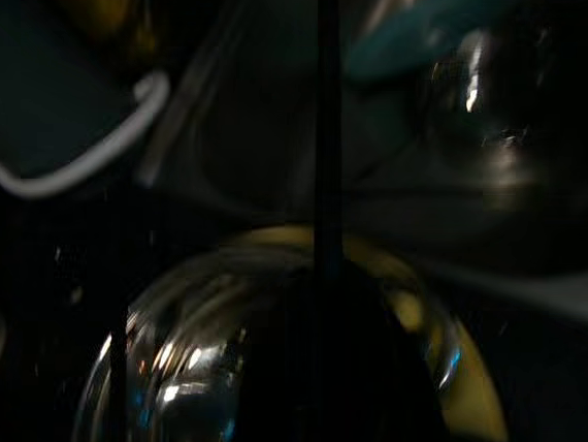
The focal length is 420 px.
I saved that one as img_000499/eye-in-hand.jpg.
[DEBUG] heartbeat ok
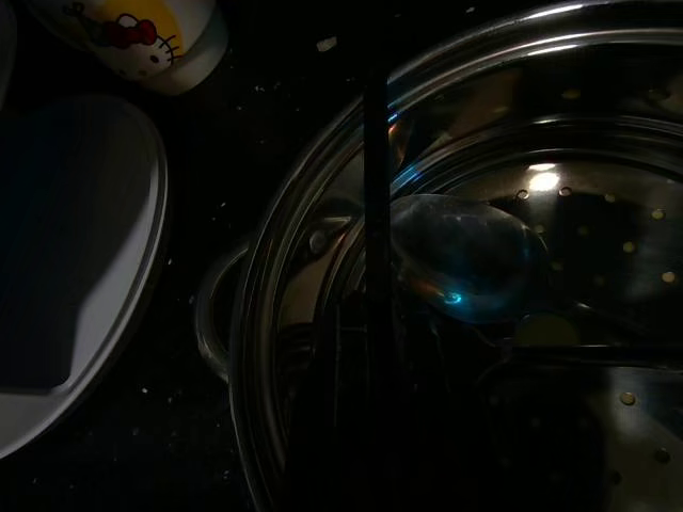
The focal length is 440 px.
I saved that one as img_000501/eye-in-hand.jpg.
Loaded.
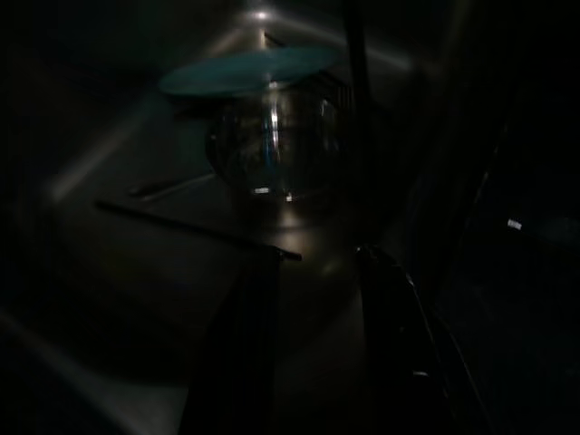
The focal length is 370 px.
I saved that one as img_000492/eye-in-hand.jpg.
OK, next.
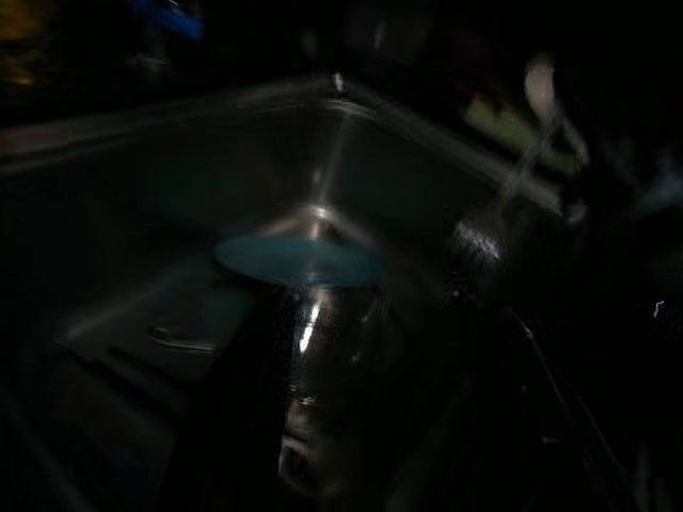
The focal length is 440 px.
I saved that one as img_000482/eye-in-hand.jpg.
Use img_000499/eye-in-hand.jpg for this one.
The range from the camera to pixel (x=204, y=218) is 0.326 meters.
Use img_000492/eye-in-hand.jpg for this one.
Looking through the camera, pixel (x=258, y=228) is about 0.364 meters away.
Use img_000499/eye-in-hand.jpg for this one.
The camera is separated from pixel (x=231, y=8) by 0.419 meters.
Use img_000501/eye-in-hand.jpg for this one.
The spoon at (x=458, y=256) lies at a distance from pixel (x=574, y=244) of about 0.051 meters.
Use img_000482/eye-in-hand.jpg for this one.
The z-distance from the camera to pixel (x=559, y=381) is 0.077 meters.
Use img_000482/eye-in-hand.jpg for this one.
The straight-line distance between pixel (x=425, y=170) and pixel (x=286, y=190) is 0.183 meters.
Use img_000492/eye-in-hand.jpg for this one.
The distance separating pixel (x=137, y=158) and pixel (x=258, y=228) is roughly 0.175 meters.
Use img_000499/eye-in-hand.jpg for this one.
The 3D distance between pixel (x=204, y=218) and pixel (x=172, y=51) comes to 0.193 meters.
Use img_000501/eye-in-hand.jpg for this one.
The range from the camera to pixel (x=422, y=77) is 0.154 meters.
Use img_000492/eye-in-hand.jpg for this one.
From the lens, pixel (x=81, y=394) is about 0.135 meters away.
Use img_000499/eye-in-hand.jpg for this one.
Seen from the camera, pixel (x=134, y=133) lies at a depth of 0.316 meters.
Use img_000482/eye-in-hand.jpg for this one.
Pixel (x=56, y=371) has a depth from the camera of 0.393 meters.
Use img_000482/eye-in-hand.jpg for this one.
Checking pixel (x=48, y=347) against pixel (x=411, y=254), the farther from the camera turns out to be pixel (x=411, y=254).
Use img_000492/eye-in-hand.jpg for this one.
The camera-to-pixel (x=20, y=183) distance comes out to 0.340 meters.
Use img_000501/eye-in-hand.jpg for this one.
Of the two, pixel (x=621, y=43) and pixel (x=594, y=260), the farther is pixel (x=594, y=260).
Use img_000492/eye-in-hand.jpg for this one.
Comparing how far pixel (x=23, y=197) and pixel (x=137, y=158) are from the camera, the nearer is pixel (x=23, y=197).
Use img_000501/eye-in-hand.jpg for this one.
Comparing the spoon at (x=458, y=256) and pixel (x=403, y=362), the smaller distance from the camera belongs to pixel (x=403, y=362).
